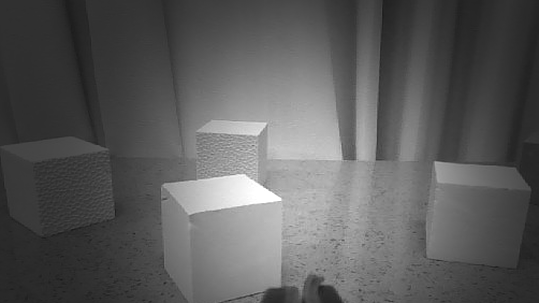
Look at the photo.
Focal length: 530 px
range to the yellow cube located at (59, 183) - 40 centimeters
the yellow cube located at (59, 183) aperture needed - 8 centimeters
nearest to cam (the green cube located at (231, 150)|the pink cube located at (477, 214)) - the pink cube
